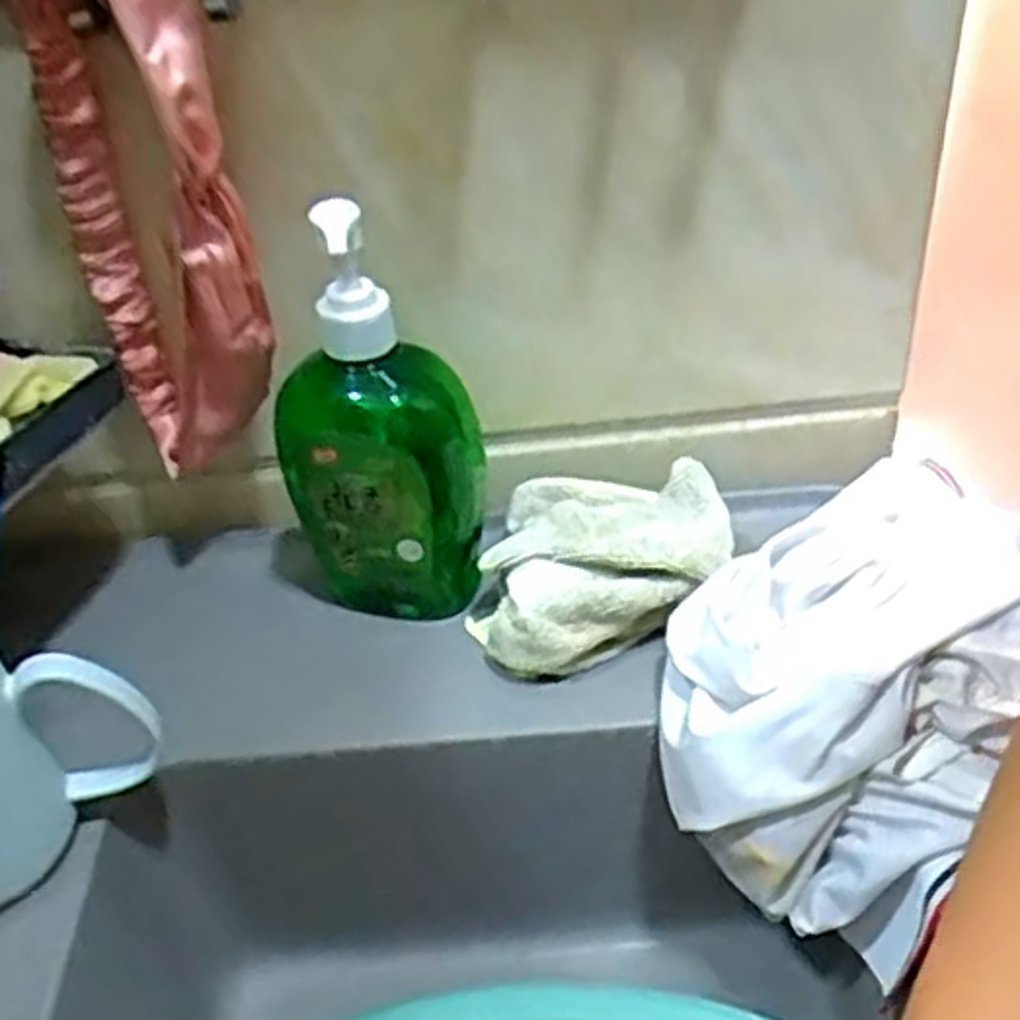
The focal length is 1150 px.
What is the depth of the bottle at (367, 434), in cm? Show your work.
Opposite edges: (352, 200), (352, 610)
True size ≈ 18.1 cm
Size in pixels = 610 - 200 = 410 px
Depth = focal length * true size / size in pixels = 1150 * 18.1 / 410 = 50.8 cm
